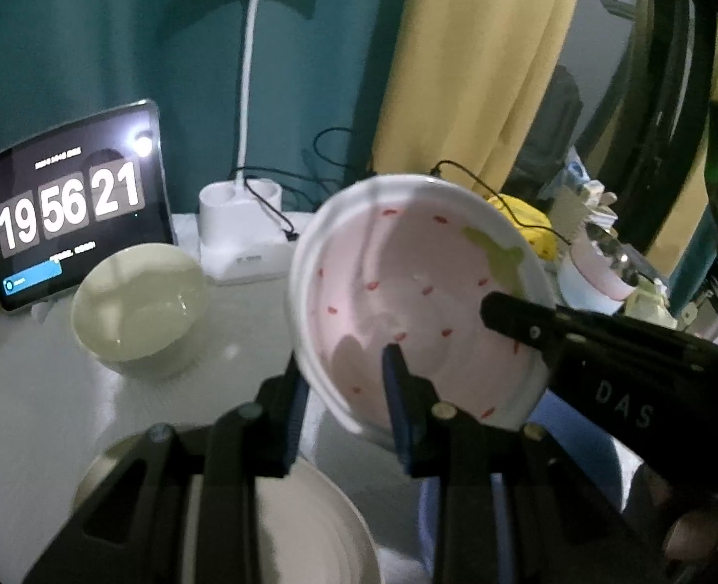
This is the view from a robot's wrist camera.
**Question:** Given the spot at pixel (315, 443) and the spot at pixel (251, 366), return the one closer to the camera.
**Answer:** The spot at pixel (315, 443).

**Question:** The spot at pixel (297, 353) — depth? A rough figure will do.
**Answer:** 10 centimetres.

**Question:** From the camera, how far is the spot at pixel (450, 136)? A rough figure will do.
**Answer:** 34 centimetres.

